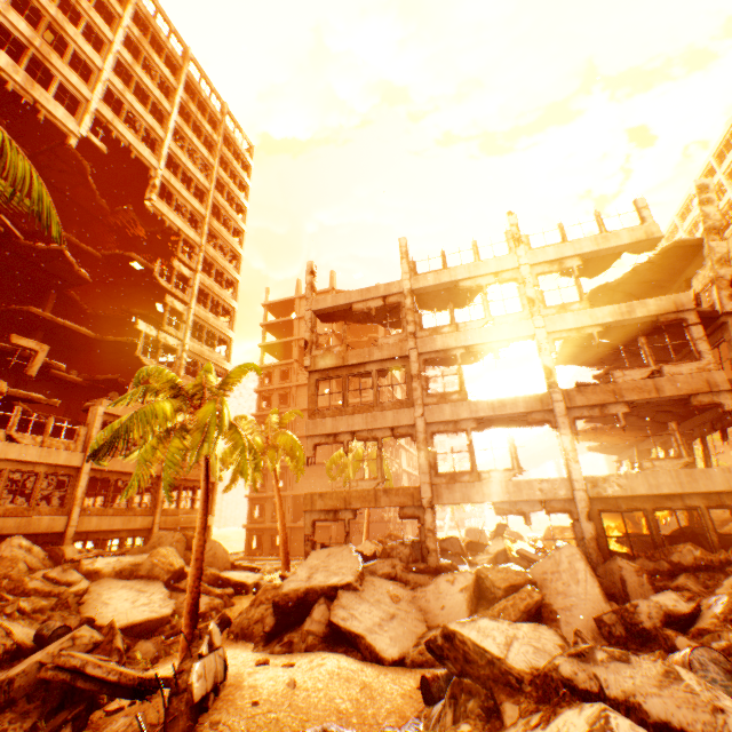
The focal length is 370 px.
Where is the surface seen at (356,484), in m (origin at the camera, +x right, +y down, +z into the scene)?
(-0.38, 4.68, 14.47)

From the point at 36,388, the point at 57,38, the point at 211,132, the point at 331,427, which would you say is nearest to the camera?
the point at 331,427

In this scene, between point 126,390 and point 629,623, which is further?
point 126,390

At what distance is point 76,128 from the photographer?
21062 millimetres

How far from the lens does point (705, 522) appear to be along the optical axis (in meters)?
10.8

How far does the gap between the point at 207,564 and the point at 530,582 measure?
52.1ft

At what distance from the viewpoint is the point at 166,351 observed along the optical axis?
26703 mm

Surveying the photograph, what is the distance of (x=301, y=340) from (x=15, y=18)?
32.7 meters

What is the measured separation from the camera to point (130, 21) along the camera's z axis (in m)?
26.5

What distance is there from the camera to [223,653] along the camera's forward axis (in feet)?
25.3

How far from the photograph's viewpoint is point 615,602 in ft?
31.1

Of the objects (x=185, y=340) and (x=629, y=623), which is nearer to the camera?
(x=629, y=623)

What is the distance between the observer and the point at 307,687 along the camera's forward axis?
22.8 ft

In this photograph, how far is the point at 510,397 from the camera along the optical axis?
13703 millimetres

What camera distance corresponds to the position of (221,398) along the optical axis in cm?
1173

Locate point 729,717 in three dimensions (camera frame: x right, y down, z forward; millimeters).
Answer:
(2533, 2453, 2553)

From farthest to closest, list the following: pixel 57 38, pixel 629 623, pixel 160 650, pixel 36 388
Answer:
pixel 36 388 > pixel 57 38 > pixel 160 650 > pixel 629 623

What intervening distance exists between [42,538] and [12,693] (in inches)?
485

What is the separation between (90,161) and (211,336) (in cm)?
1474

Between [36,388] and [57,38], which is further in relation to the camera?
[36,388]

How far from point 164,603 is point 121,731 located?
8.48m

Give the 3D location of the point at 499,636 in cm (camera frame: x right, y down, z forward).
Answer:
(183, 372, 504)

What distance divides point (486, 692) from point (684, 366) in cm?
1278
